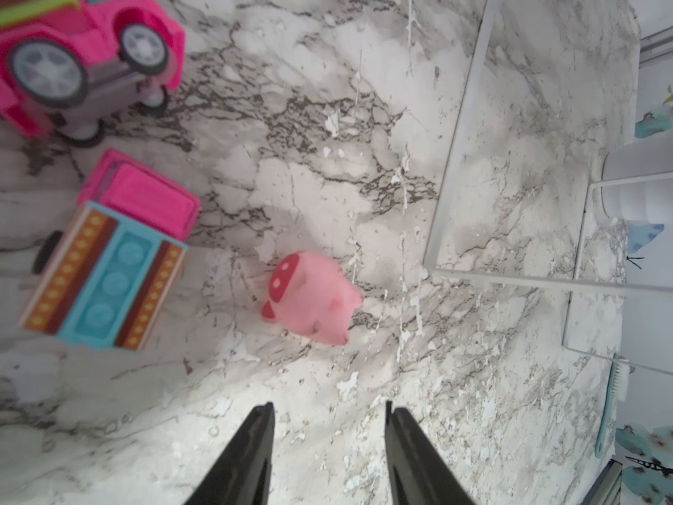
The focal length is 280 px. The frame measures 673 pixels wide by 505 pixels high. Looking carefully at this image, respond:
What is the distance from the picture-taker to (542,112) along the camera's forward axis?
0.287 meters

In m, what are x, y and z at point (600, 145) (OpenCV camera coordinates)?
(0.363, -0.138, 0.404)

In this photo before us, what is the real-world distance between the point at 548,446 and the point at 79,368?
45.0cm

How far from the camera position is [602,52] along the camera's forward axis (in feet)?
1.276

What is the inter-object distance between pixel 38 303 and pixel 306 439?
12.1 centimetres

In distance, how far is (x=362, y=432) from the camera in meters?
0.161

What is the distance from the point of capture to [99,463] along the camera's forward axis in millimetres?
90

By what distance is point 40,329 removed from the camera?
5.8 cm

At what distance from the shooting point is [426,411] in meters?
0.195

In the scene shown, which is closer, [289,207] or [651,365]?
[289,207]

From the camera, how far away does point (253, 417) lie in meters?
0.083

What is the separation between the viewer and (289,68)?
12.6 cm

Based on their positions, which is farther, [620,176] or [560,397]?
[620,176]

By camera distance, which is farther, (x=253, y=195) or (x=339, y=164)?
(x=339, y=164)

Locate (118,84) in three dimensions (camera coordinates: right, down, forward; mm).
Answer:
(-59, -42, 75)

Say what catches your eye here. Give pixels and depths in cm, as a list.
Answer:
- boxy truck (112, 270): 6.6 cm
- pink truck (64, 61): 6.3 cm
- loose pig (313, 297): 10.5 cm

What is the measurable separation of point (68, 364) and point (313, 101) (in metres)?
0.133

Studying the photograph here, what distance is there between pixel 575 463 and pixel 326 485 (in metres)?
0.453
